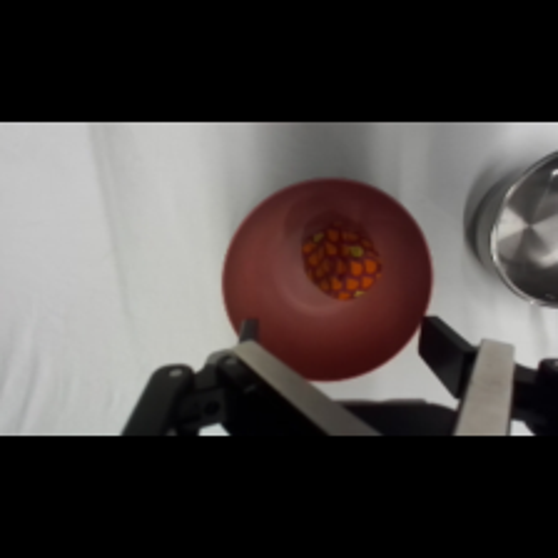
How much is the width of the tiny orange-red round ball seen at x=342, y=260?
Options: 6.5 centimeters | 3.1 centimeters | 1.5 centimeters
6.5 centimeters
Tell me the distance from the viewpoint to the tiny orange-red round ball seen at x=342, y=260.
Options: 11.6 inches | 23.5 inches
11.6 inches
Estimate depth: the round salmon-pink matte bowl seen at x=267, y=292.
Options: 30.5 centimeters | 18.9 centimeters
30.5 centimeters
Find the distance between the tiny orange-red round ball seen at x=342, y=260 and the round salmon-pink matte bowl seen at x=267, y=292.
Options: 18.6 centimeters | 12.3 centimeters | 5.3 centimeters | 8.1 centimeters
8.1 centimeters
